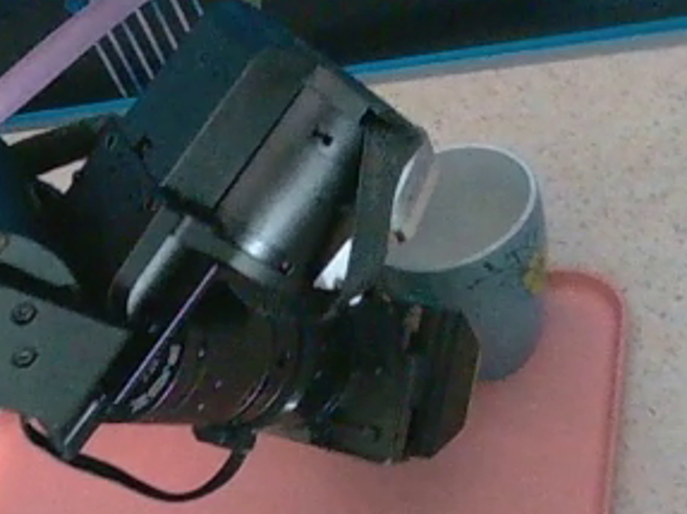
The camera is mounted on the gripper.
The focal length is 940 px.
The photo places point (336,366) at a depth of 13.5 inches.
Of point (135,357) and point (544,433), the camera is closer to point (135,357).
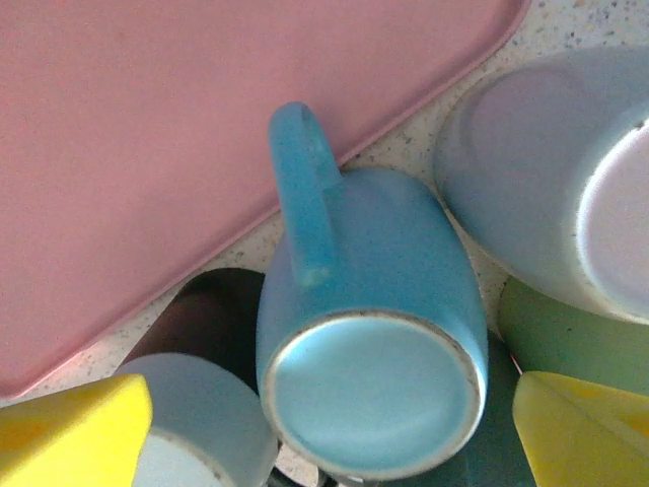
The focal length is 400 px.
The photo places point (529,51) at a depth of 6.4 inches.
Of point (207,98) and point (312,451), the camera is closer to point (312,451).
